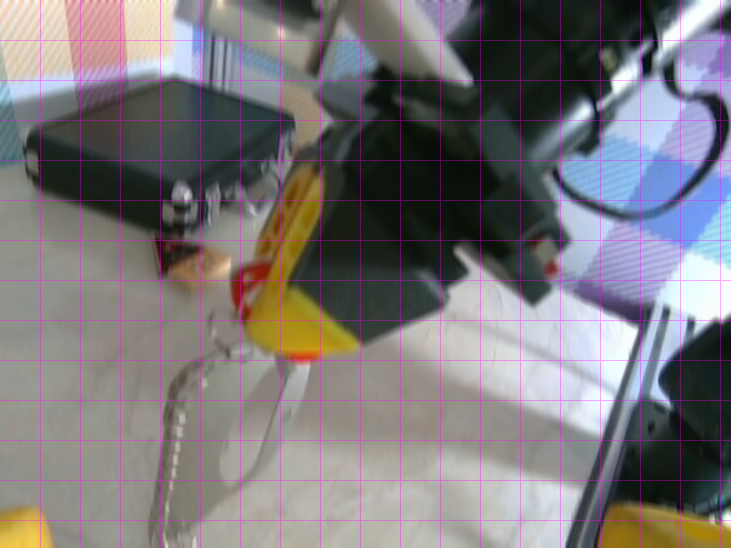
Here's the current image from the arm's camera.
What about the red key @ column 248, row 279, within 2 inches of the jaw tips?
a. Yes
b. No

b

